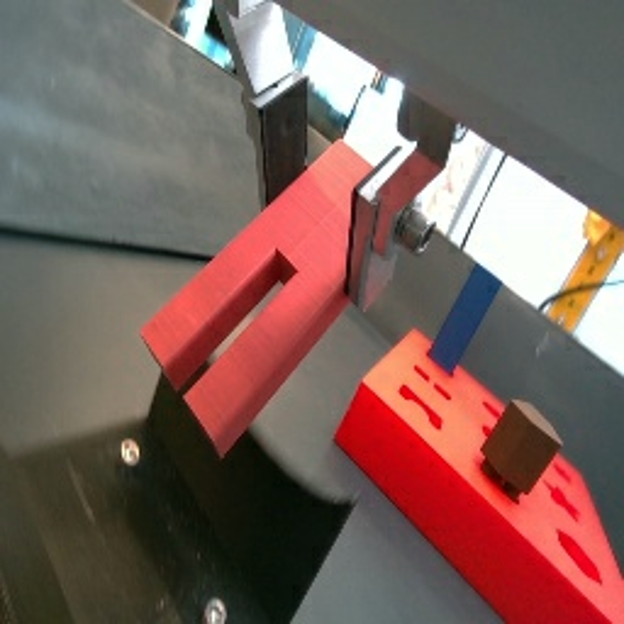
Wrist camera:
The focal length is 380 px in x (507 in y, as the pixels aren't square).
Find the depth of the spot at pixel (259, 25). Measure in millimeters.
122 mm
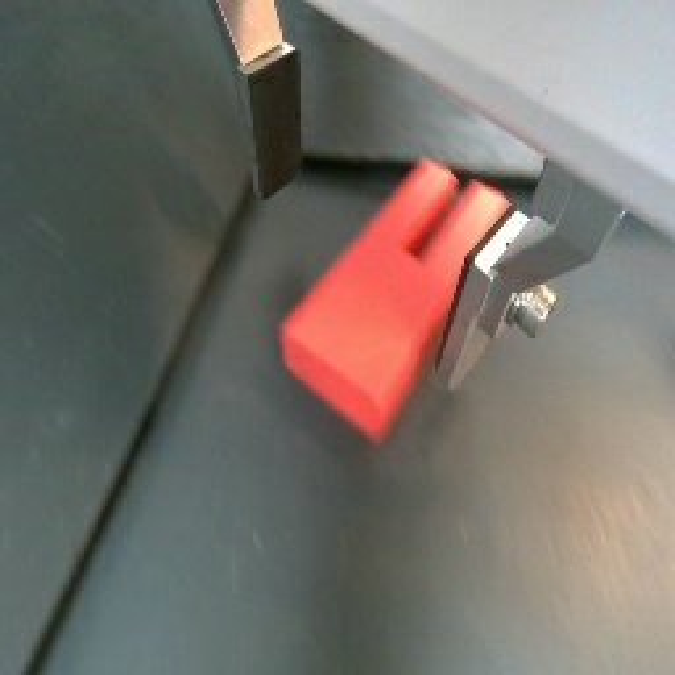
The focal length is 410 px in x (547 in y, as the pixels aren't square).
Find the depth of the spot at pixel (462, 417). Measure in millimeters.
138 mm
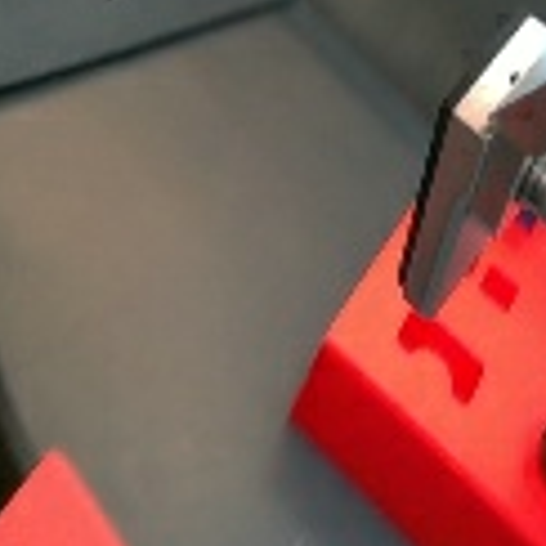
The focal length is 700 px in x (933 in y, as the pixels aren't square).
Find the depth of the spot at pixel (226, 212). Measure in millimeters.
430 mm
